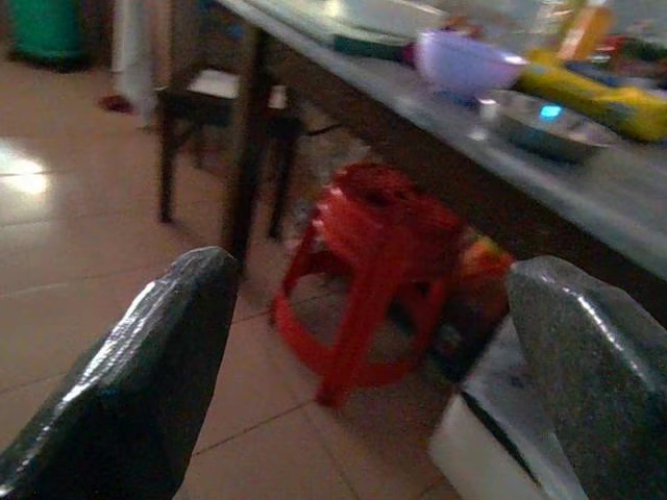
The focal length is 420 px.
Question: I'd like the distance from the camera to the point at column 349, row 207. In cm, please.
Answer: 80.3cm

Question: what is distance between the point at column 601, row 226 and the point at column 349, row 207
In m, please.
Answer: 0.498m

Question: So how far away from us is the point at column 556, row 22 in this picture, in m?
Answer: 0.901m

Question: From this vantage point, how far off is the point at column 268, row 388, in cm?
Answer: 94.9cm

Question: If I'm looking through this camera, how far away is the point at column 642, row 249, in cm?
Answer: 33.0cm

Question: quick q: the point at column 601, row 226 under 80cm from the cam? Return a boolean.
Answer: true

